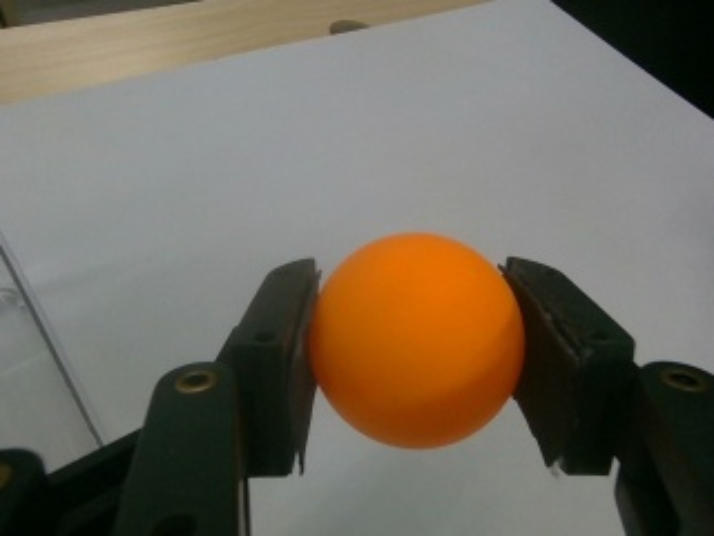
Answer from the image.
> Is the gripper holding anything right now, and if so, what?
Yes, it is holding a smooth orange ball between its two jaws.
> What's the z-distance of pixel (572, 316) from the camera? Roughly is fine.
3 inches
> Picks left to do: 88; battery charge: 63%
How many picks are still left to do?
88 picks
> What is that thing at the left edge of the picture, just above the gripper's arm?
It is a clear, see-through plastic object with a straight edge, only partly in view.
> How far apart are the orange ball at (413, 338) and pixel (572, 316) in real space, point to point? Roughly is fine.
1 inch
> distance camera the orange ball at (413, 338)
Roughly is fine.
3 inches
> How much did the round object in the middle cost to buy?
I can't tell its price from the photo.
